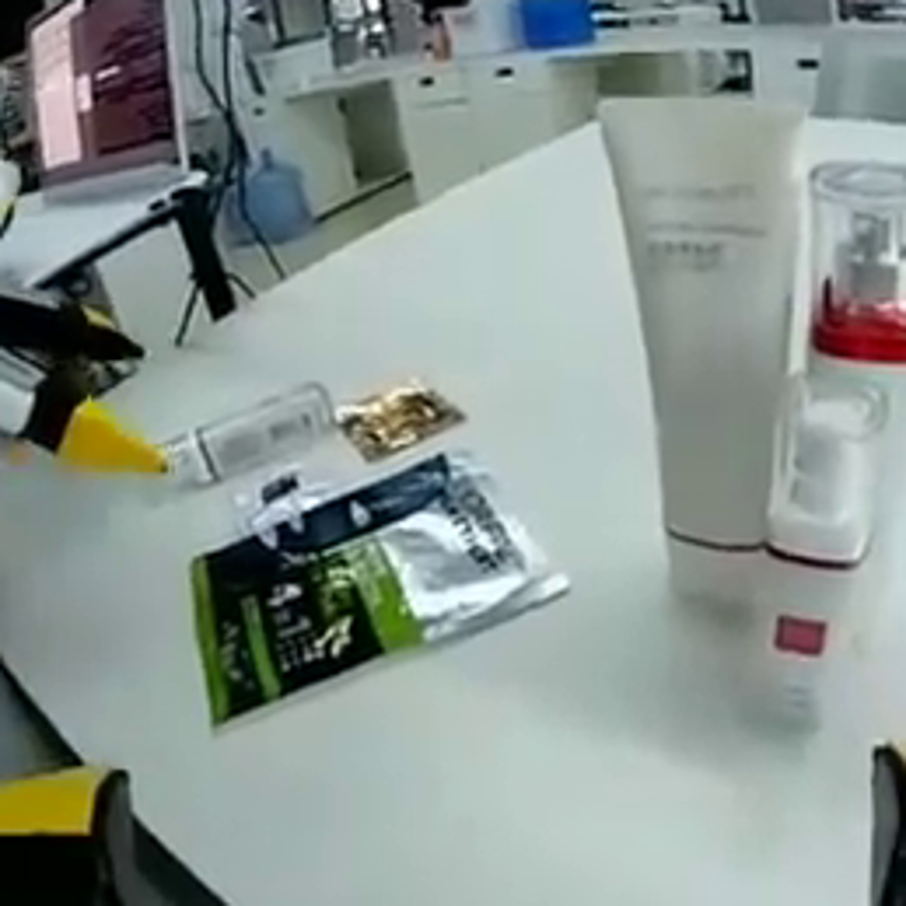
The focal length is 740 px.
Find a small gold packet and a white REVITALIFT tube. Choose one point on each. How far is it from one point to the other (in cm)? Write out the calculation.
Small gold packet: at (386, 425), depth ≈ 43.3 cm
White REVITALIFT tube: at (704, 166), depth ≈ 19.0 cm
Gap in the image plane ≈ 14.1 cm
Depth gap = 43.3 − 19.0 = 24.3 cm
Straight-line distance = √(gap in the image plane² + depth gap²) = √(14.1² + 24.3²) = 28.1 cm
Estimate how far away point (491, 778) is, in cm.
23.0
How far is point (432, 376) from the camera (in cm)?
47.5
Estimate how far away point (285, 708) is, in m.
0.27
